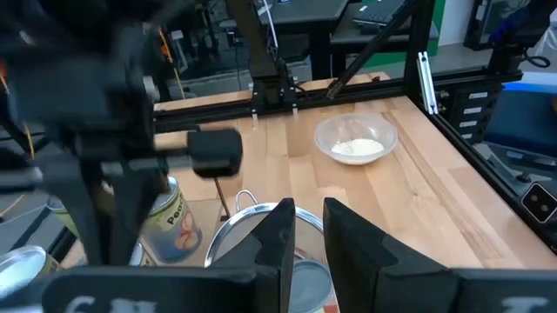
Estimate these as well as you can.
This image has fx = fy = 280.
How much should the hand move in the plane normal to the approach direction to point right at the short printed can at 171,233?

14.5 centimeters to the left, 14.6 centimeters down

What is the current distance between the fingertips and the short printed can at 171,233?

about 28.3 centimeters

